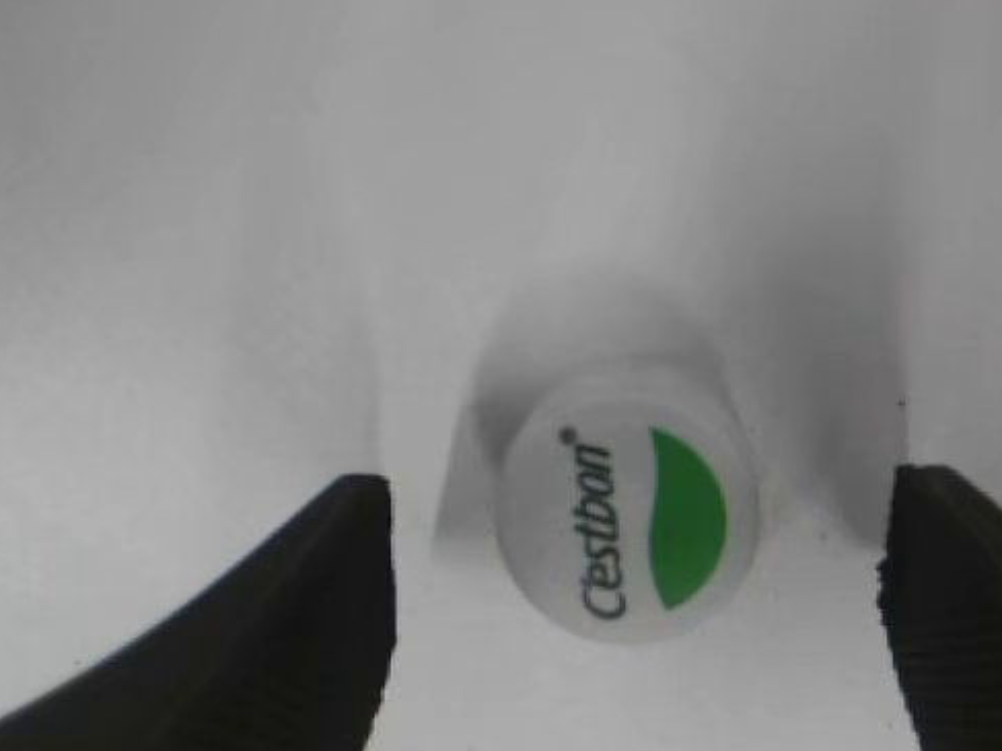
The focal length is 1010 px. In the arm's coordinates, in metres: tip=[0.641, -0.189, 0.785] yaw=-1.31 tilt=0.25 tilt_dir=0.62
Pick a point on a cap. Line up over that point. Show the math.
Cap: at (630, 523)
Spot straight below the gripper: (643, 546)
Error right in the picture ≈ 0.000 m
Error up in the picture ≈ 0.006 m
Picture right, in the arm's axes = (cos(yaw), sin(yaw)) = (cos(-1.31), sin(-1.31)) = (0.258, -0.966)
Picture up, in the arm's axes = (-sin(yaw), cos(yaw)) = (0.966, 0.258)
Move = error right × picture right + error up × picture up = 0.000 × (0.258, -0.966) + 0.006 × (0.966, 0.258) = (0.006, 0.002) m
Target = tip + move = (0.641, -0.189) + (0.006, 0.002) = (0.647, -0.187) m
Distance to move = √(0.006² + 0.002²) = 0.006 m
Already lined up (within 0.02 m)? 0.006 < 0.02, so yes
